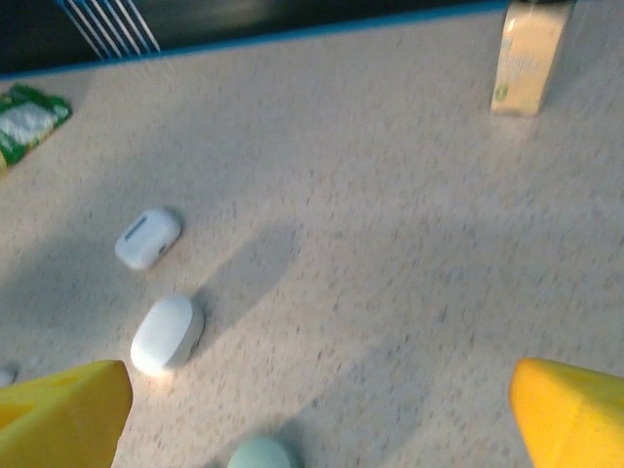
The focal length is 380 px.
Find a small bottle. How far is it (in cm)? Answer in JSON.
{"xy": [528, 58], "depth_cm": 28.2}
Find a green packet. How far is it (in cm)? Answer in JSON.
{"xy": [28, 117], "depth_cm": 50.2}
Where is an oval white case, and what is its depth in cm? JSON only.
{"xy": [167, 334], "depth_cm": 27.4}
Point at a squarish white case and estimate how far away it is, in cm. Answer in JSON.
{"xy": [147, 237], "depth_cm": 33.7}
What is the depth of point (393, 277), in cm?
28.1
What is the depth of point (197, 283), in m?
0.32
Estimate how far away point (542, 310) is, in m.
0.24
